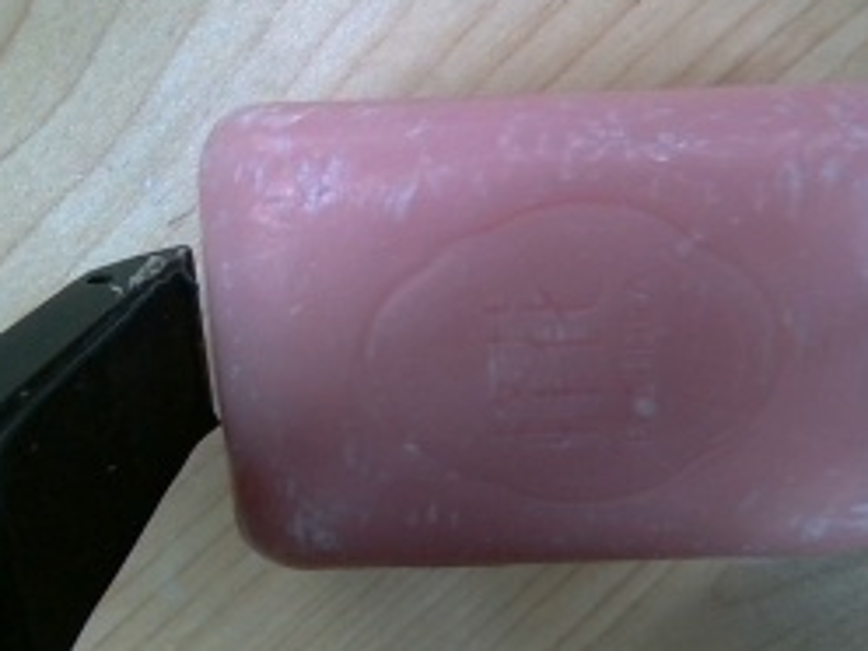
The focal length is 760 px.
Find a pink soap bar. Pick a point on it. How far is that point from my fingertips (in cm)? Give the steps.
Where the fingertips would meet: at (565, 313), depth: about 11.4 cm
Pink soap bar: at (565, 299), depth: about 6.9 cm
Forward = object depth - fingertip depth = 6.9 - 11.4 = -4.5 cm
Right of the fingertips: about -0.4 cm
Down from the fingertips: about -0.4 cm
Straight-line distance = sqrt(forward^2 + right^2 + down^2) = sqrt((-4.5)^2 + (-0.4)^2 + (-0.4)^2) = 4.5 cm
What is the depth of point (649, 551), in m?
0.074
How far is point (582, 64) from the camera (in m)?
0.102
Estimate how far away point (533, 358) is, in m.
0.070
